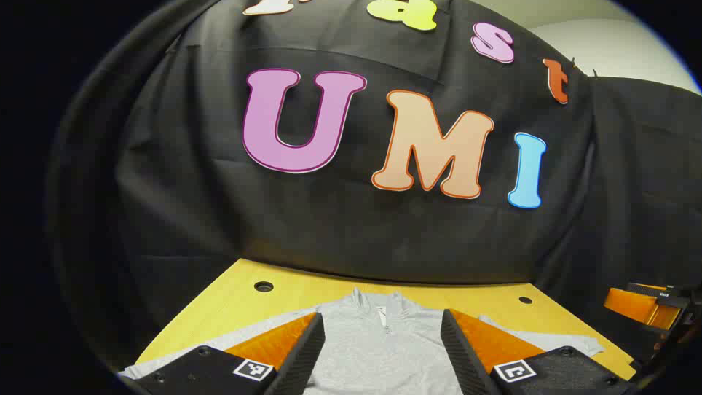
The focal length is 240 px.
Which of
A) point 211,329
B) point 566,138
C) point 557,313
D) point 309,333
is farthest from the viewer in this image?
point 566,138

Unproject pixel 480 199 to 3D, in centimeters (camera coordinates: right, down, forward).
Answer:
(35.9, 0.1, 58.0)

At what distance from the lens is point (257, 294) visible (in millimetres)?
489

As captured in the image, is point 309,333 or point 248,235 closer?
point 309,333

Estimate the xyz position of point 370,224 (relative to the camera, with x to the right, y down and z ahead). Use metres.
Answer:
(0.050, 0.081, 0.601)

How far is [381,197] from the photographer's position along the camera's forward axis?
584 millimetres

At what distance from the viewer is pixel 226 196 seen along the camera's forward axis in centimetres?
59.2

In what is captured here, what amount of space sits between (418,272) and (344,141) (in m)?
0.457

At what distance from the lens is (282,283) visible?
55.7 cm

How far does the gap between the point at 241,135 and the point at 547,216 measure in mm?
976

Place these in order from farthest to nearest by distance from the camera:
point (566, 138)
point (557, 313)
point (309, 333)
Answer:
point (566, 138) → point (557, 313) → point (309, 333)

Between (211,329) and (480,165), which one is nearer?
(211,329)

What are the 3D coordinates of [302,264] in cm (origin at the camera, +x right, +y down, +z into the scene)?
(-14.4, 21.3, 63.6)

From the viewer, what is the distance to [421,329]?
0.404m

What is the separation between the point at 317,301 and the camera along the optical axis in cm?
50.1

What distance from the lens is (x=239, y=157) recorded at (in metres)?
0.571

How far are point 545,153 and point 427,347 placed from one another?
71.8cm

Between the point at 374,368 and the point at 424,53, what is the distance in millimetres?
833

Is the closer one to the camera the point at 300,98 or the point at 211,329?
the point at 211,329

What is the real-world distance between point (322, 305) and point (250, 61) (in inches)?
29.56

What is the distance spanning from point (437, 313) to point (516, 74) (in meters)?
0.828

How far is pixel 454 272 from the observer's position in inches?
24.15

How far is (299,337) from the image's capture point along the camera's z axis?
10.4 cm
